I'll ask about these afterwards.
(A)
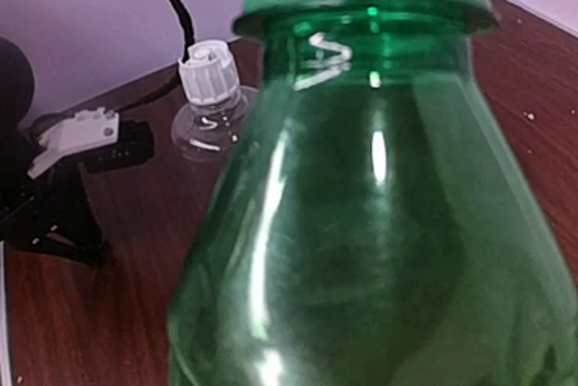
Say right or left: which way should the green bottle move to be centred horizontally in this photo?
Left.
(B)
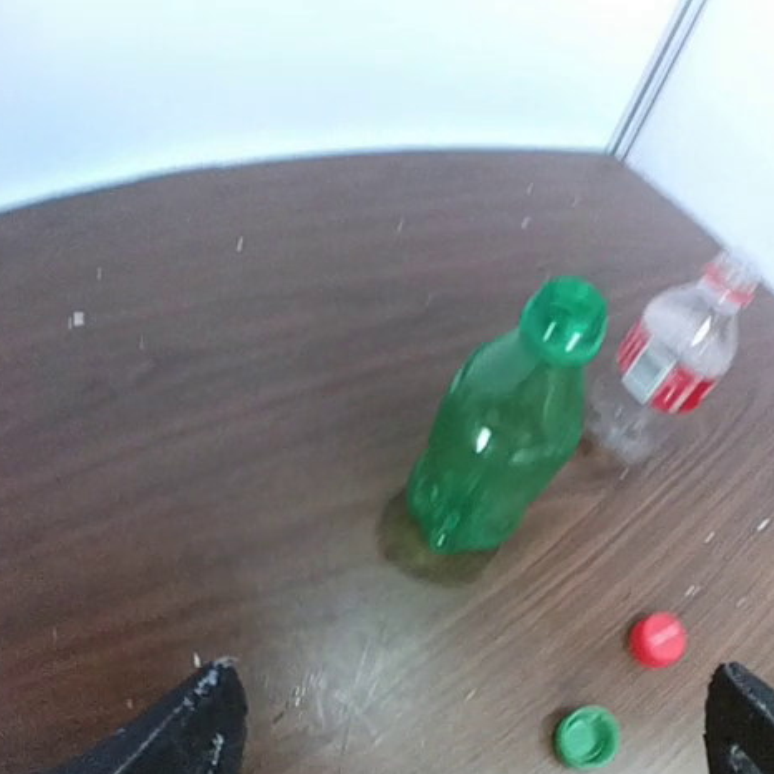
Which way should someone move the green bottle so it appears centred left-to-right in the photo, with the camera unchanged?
Left.
